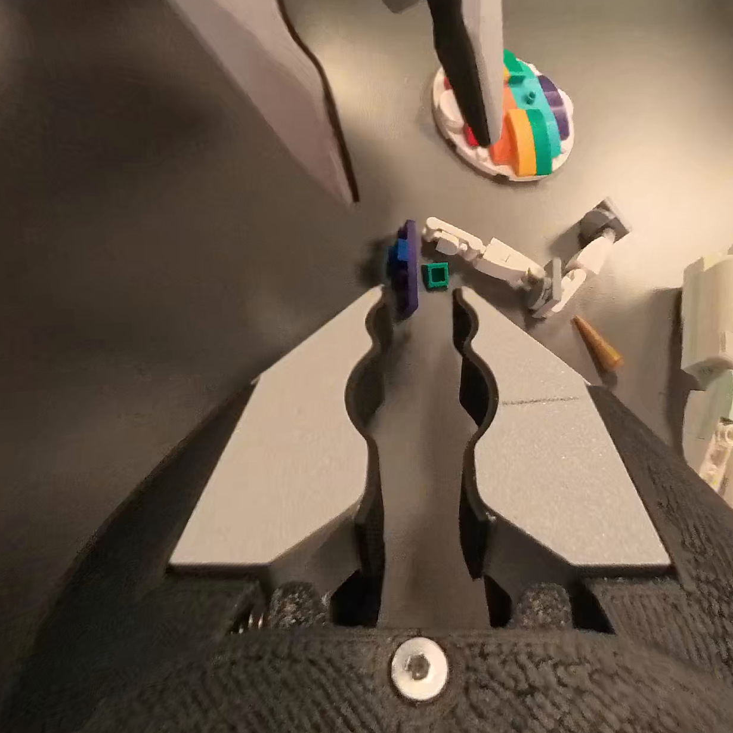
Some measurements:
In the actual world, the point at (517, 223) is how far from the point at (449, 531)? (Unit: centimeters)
The vector from the point at (517, 223) to the point at (449, 531) has a length of 11.4 centimeters.
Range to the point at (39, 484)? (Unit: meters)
The distance from the camera to the point at (39, 484) is 0.129 meters.
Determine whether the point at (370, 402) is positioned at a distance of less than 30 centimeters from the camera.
Yes.
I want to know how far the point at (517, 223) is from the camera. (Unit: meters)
The distance between the lens and the point at (517, 223) is 0.177 meters.
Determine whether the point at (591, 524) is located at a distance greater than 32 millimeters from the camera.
Yes.
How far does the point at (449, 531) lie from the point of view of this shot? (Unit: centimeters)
The z-distance from the camera to the point at (449, 531) is 14.3 centimeters.
